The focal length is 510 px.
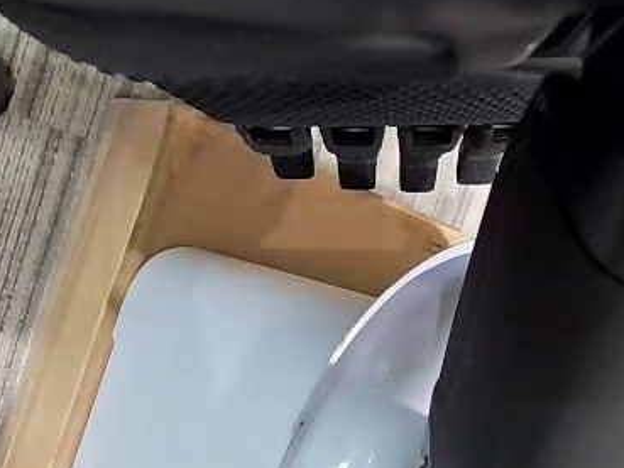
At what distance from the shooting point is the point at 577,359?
62 millimetres

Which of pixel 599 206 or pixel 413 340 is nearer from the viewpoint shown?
pixel 599 206

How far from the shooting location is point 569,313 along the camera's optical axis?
0.061 metres

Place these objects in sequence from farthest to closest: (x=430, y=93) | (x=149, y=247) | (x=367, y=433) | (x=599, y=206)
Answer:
(x=149, y=247), (x=367, y=433), (x=430, y=93), (x=599, y=206)

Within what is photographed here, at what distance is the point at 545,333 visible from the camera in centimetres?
6.5

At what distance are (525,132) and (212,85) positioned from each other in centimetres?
5.1

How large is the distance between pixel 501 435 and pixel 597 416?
0.051 ft

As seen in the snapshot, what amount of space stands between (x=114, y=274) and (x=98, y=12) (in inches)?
16.03

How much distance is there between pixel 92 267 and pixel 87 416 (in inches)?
4.92

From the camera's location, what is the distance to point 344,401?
0.145 m

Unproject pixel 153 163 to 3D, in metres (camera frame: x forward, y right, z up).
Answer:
(0.424, -0.121, 0.055)

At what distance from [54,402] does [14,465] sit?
0.092 metres

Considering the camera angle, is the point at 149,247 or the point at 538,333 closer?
the point at 538,333

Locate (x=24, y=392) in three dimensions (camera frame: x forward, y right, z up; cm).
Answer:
(52.5, -26.1, -14.7)

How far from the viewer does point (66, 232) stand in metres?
0.508

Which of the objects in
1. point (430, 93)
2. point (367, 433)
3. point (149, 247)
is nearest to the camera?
point (430, 93)

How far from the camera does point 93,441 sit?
402 millimetres

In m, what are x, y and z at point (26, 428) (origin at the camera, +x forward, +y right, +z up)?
(0.503, -0.249, -0.173)

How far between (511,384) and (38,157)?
19.60 inches

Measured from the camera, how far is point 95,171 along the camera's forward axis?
19.84 inches

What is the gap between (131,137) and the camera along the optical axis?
487 millimetres

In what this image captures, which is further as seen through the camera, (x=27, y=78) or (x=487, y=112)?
(x=27, y=78)

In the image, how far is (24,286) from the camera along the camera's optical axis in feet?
1.654
